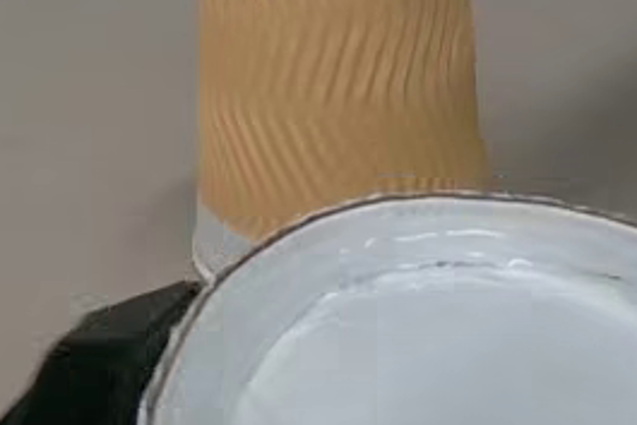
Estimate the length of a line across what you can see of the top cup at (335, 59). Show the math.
Actual size ≈ 5.5 cm
Opposite edges: (201, 73), (471, 46)
Apparent size = sqrt((471 - 201)^2 + (73 - 46)^2) = 271 px
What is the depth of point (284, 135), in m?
0.185
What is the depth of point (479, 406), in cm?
6.7
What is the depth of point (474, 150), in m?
0.207
